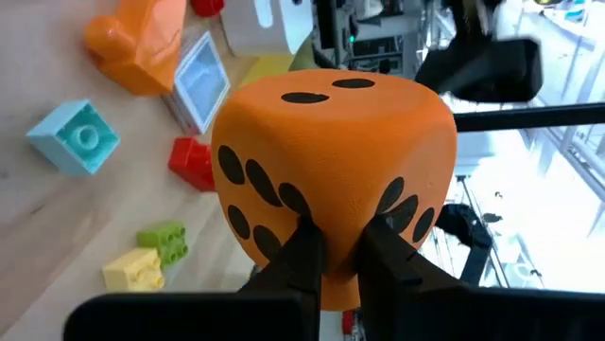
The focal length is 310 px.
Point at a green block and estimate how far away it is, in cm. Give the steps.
Position in the image: (163, 237)
Edge pixels: (156, 224), (172, 265)
Span in pixels = sqrt((172 - 156)^2 + (265 - 224)^2) = 44 px
Actual span: about 3.5 cm
Distance from the camera = focal length * actual span / span in pixels = 310 * 3.5 / 44 = 24.7 cm
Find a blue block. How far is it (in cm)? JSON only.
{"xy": [74, 137], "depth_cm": 17.0}
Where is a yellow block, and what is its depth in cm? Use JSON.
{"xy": [133, 273], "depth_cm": 20.8}
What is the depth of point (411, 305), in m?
0.049
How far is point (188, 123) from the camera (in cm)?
29.2
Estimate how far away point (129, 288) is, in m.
0.206
